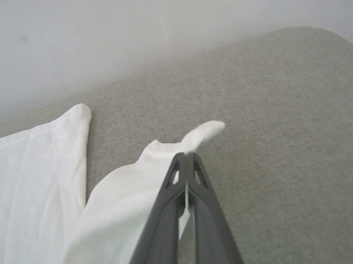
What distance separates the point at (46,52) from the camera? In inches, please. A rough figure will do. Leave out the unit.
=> 12
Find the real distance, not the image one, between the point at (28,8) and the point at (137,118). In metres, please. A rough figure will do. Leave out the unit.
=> 0.20
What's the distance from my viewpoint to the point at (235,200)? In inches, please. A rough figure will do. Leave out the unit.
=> 6
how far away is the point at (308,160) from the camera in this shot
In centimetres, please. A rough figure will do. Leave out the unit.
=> 17
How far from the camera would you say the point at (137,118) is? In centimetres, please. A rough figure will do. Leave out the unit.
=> 23
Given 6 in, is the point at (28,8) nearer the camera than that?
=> No.
